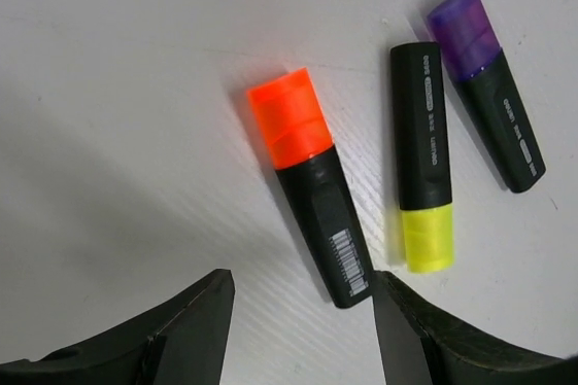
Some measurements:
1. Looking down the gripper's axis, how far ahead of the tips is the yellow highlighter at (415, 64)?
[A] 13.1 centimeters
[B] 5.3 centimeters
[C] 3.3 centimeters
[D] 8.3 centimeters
[D]
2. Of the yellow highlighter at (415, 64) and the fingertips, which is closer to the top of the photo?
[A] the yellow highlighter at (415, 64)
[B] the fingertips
[A]
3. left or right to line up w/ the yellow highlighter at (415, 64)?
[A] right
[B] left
[A]
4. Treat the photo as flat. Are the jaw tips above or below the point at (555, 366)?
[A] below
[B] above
[B]
